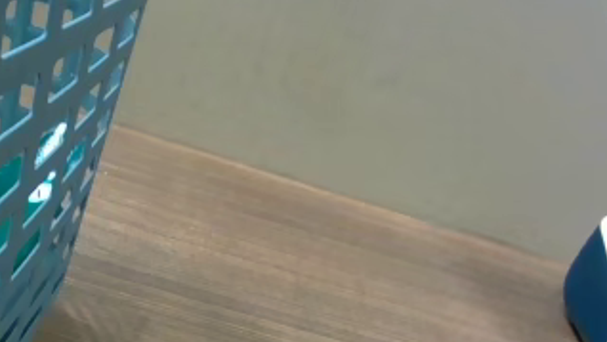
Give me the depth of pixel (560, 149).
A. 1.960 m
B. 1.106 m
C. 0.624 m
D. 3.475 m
C.
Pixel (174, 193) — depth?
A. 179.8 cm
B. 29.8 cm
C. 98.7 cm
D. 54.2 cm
D.
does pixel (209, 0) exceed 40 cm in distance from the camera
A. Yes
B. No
A.
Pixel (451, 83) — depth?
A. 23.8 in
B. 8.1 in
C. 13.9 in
A.
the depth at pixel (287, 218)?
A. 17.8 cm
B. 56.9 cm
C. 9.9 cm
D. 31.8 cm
B.
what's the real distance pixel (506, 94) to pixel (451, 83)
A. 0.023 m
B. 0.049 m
B.
